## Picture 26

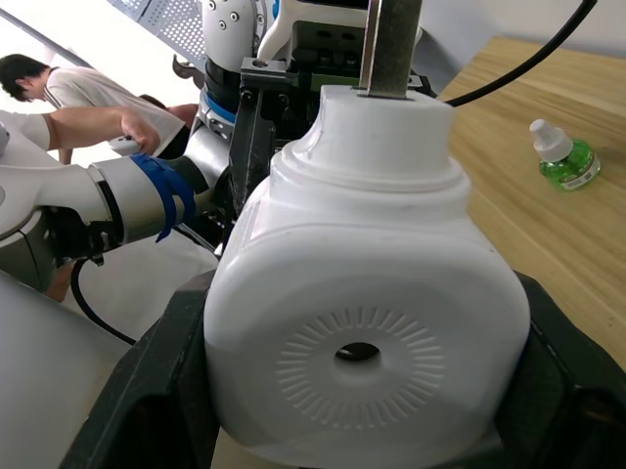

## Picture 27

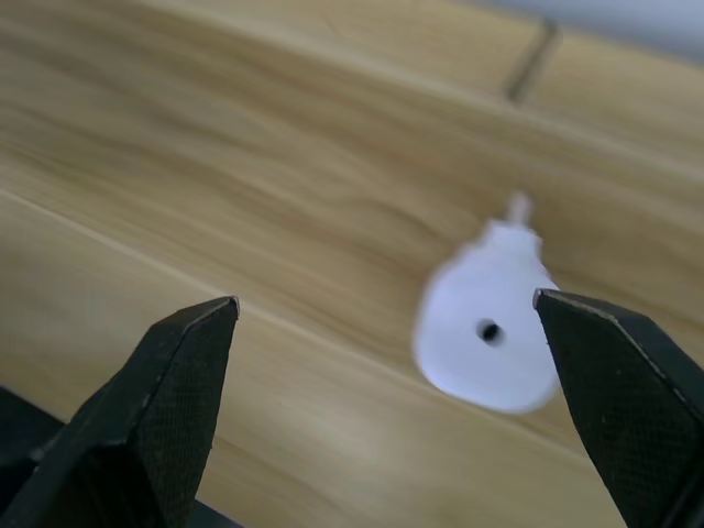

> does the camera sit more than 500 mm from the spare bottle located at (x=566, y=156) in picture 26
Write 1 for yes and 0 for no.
0
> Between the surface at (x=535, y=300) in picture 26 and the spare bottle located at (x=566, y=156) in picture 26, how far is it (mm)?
344 mm
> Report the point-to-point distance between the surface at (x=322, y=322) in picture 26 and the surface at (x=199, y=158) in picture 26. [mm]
272 mm
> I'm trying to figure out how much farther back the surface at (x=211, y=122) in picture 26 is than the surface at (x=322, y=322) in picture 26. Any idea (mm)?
225 mm
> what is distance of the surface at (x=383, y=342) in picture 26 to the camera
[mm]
67 mm
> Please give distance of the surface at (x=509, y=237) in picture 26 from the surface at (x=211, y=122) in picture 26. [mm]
309 mm
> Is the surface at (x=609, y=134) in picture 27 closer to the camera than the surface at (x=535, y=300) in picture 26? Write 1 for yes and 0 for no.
0
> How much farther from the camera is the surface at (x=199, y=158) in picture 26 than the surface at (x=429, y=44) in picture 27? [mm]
96 mm
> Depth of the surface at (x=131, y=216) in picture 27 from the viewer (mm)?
231 mm
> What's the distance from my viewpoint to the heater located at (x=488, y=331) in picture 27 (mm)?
191 mm
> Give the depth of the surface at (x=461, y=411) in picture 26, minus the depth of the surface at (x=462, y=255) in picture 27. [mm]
-127 mm
